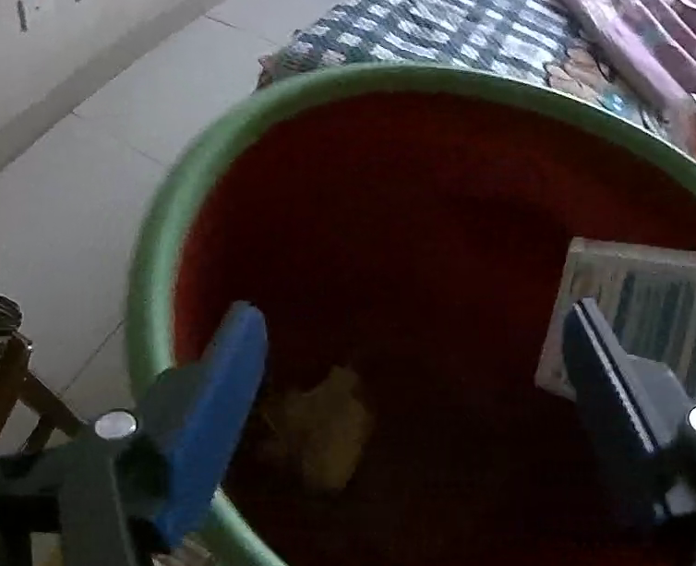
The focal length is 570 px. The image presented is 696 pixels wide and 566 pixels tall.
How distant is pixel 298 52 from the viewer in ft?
2.739

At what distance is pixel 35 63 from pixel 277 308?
1.319 m

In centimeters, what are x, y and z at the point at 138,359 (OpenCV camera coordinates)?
(-5.5, 2.2, 14.2)

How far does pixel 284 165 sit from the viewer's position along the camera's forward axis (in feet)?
0.720

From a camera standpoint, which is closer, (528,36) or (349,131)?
(349,131)

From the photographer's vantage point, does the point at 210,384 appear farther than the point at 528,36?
No

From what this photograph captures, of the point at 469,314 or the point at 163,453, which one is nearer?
the point at 163,453

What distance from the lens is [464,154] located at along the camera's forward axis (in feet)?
0.843

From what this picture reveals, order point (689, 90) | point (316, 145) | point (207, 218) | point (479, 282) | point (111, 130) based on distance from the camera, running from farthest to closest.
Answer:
point (111, 130)
point (689, 90)
point (479, 282)
point (316, 145)
point (207, 218)

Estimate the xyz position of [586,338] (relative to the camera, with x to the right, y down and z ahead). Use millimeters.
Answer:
(44, 12, 100)

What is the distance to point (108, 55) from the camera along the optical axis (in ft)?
4.697

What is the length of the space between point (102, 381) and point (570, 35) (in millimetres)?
1139

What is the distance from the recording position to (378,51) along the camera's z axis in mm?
845

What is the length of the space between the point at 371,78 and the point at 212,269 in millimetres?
101

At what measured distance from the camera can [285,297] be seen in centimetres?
27.0

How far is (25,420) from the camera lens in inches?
35.55

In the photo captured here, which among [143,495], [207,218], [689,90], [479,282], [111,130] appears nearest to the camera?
[143,495]

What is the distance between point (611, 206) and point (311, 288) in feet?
0.496

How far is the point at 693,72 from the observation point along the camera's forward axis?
2.924 feet

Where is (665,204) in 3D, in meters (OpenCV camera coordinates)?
(0.144, -0.031, 0.229)

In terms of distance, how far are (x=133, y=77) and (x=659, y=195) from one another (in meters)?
1.553

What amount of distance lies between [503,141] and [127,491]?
227 mm

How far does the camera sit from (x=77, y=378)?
100.0 cm
